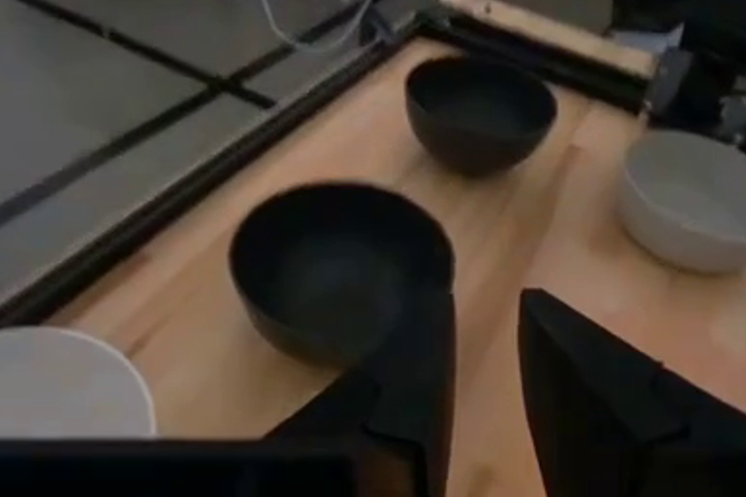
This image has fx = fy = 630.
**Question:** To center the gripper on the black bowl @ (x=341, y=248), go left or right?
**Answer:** Left

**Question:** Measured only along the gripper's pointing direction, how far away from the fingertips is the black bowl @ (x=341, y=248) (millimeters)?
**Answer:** Around 348 millimeters

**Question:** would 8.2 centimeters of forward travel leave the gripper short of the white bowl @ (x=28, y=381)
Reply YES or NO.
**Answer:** YES

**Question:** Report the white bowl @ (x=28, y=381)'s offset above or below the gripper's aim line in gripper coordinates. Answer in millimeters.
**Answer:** Down: 149 millimeters

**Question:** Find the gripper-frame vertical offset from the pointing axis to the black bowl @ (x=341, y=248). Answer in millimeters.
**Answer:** Down: 133 millimeters

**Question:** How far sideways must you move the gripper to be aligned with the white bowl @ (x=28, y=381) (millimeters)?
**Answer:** Left: 238 millimeters

